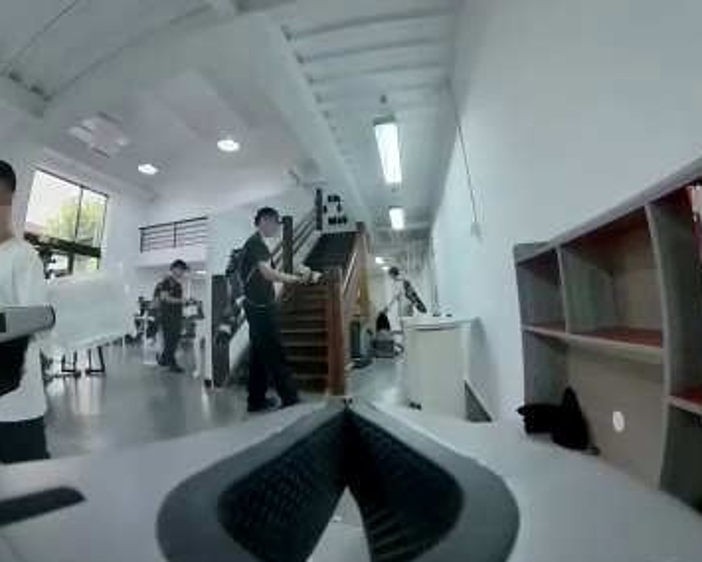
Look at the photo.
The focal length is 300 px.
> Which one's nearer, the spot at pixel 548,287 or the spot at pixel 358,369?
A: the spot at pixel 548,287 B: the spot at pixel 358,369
A
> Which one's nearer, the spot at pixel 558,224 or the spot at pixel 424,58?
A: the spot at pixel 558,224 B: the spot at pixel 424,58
A
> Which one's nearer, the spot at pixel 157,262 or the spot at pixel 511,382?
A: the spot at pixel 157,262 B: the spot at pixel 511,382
B
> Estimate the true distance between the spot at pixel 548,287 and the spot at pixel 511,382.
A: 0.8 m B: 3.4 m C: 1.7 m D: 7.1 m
A
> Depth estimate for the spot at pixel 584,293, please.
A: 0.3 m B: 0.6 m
B
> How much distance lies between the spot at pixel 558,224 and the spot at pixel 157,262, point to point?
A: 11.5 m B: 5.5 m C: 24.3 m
B
